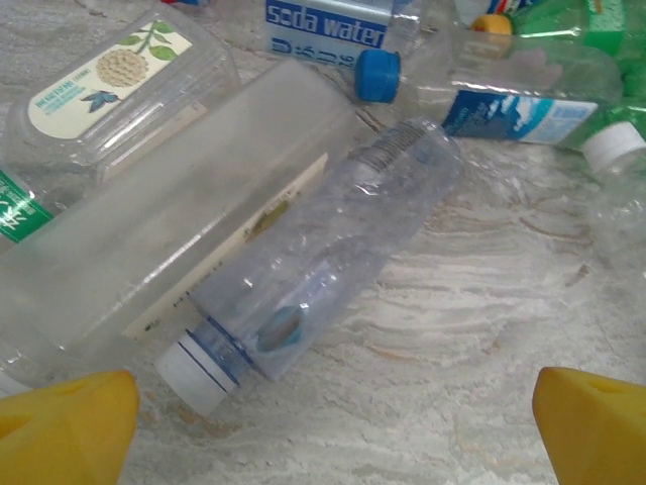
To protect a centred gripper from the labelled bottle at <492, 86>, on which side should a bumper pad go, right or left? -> right
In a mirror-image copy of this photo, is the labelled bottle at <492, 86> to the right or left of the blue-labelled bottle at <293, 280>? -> left
